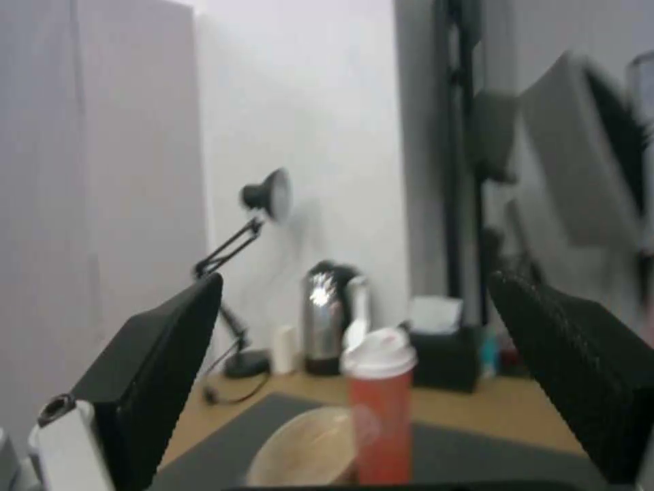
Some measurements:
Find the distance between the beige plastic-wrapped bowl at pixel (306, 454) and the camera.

Roughly 52.9 centimetres

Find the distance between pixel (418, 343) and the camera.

Roughly 79.7 centimetres

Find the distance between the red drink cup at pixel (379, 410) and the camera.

Roughly 37.9 centimetres

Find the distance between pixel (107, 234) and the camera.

Roughly 115.9 centimetres

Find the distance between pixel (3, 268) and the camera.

Roughly 112.2 centimetres

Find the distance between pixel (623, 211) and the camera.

Roughly 141.7 centimetres

